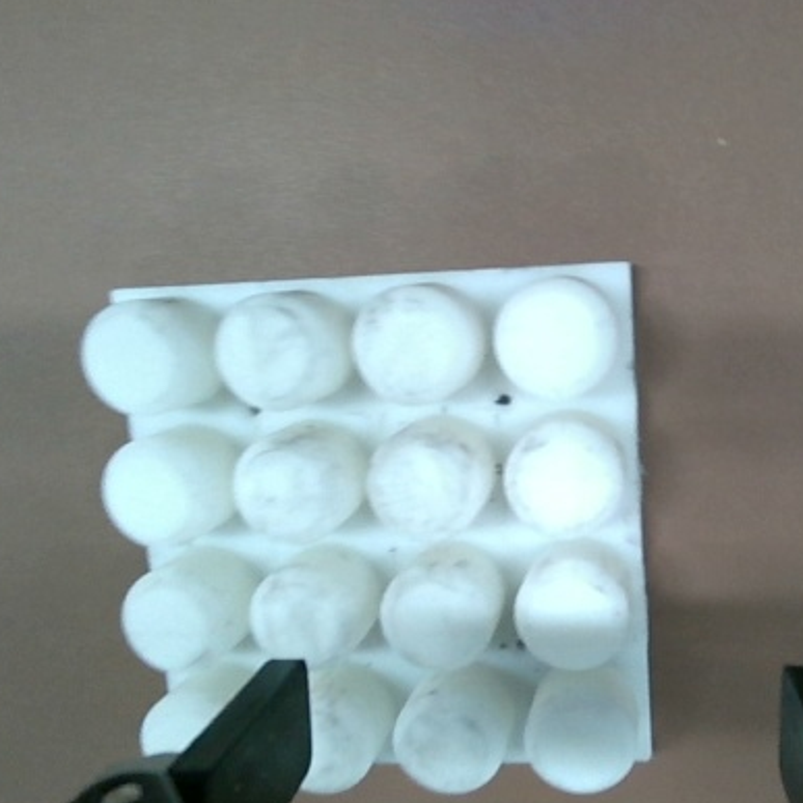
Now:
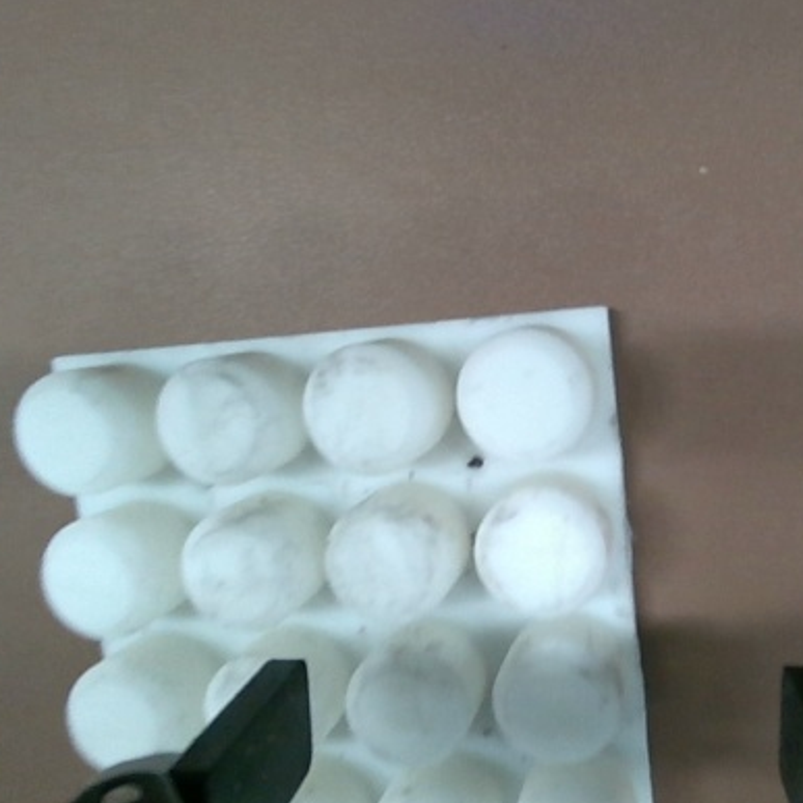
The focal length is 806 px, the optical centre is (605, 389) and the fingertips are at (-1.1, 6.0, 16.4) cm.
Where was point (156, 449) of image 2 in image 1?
[214, 375]
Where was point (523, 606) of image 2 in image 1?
[547, 528]
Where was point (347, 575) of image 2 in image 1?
[387, 495]
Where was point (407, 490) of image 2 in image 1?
[442, 422]
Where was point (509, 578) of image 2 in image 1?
[535, 502]
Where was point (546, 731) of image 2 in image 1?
[560, 642]
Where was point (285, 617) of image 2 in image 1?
[326, 534]
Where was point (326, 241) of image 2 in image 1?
[371, 192]
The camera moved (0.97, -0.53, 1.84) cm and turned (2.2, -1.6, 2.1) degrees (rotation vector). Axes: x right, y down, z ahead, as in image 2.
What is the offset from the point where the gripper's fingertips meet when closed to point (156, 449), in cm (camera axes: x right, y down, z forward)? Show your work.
Same point in image 1: (214, 375)
Lens distortion: small
Corrected for the turn = (214, 375) rotated by (-2.2, 1.6, -2.1) degrees = (242, 420)
Disparity in x = 242 − 156 = 86 px
Pixels from centre = 242 − 605 = -363 px
Depth = (focal length × move right − pixels from centre × move ahead) ÷ disparity = (806 × 0.97 − (-363) × 1.84) ÷ 86 = (781.82 − (-667.92)) ÷ 86 = 1449.74 ÷ 86 = 16.9 cm
Right of the camera = (x − centre x) × depth ÷ focal length = (156 − 605) × 16.9 ÷ 806 = -9.4 cm
Down from the camera = (y − centre y) × depth ÷ focal length = (449 − 389) × 16.9 ÷ 806 = 1.3 cm
Offset = (right, down, depth) − fingertips = (-9.4, 1.3, 16.9) − (-1.1, 6.0, 16.4) = (-8.3, -4.7, 0.5) cm
If I closed now, would that point be between the fingertips? no
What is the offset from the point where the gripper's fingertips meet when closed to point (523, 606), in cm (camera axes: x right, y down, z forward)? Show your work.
Same point in image 1: (547, 528)
Lens distortion: small
Corrected for the turn = (547, 528) rotated by (-2.2, 1.6, -2.1) degrees = (575, 561)
Disparity in x = 575 − 523 = 52 px
Pixels from centre = 575 − 605 = -30 px
Depth = (focal length × move right − pixels from centre × move ahead) ÷ disparity = (806 × 0.97 − (-30) × 1.84) ÷ 52 = (781.82 − (-55.2)) ÷ 52 = 837.02 ÷ 52 = 16.1 cm
Right of the camera = (x − centre x) × depth ÷ focal length = (523 − 605) × 16.1 ÷ 806 = -1.6 cm
Down from the camera = (y − centre y) × depth ÷ focal length = (606 − 389) × 16.1 ÷ 806 = 4.3 cm
Offset = (right, down, depth) − fingertips = (-1.6, 4.3, 16.1) − (-1.1, 6.0, 16.4) = (-0.5, -1.7, -0.3) cm
If I closed now, would that point be between the fingertips? maybe
